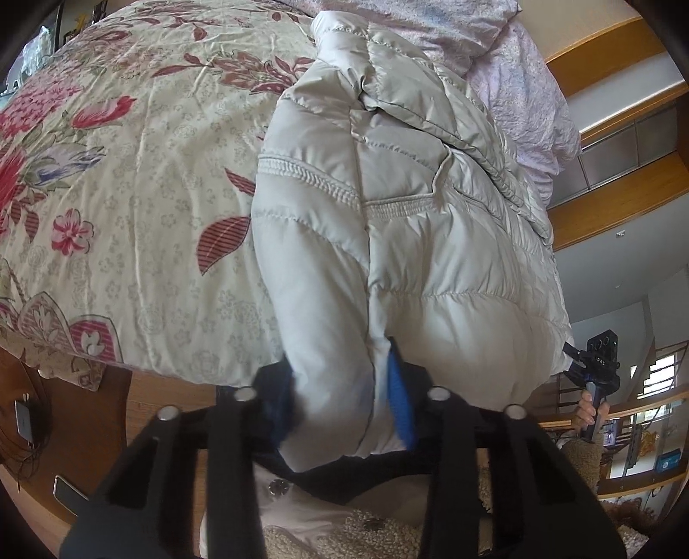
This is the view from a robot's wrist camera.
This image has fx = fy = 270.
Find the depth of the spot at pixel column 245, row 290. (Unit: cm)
12.1 cm

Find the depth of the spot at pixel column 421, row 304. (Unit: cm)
14.1 cm

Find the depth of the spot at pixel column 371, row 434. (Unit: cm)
10.5 cm

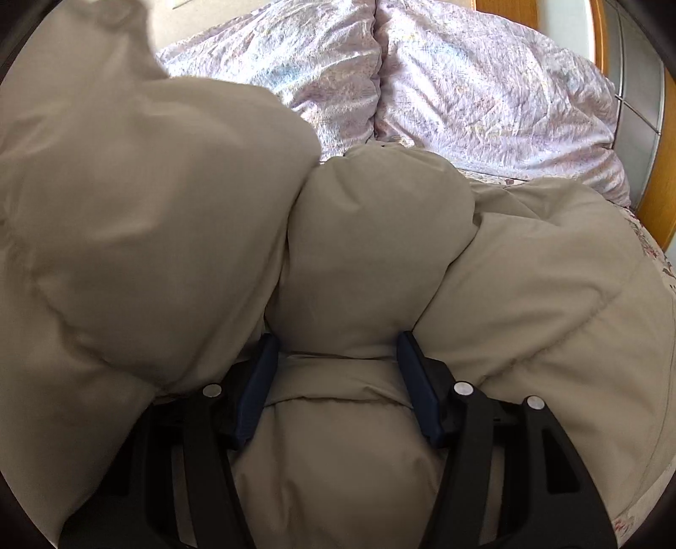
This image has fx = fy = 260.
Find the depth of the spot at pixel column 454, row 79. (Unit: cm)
27.8 cm

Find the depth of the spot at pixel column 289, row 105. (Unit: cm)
31.5 cm

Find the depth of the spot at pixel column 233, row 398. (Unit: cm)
6.8 cm

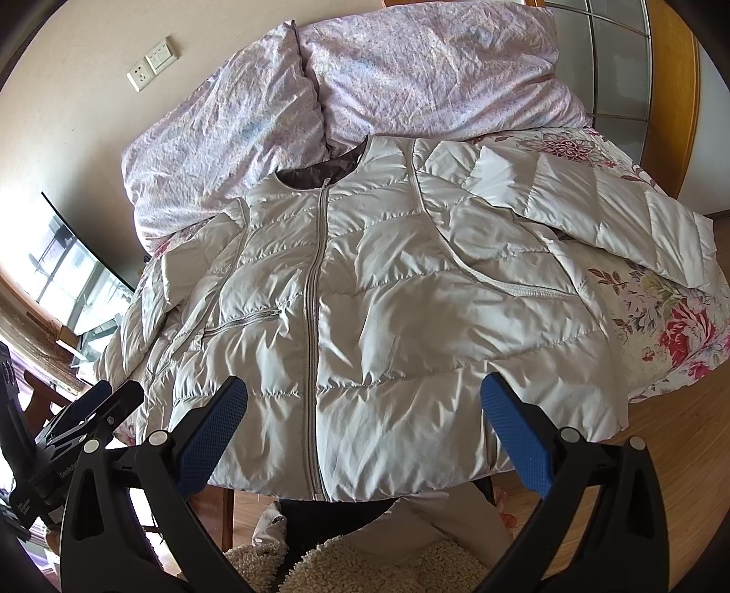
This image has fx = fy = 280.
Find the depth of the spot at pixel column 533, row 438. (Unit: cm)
6.5 cm

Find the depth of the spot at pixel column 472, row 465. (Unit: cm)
15.5 cm

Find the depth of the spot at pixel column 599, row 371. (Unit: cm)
15.4 cm

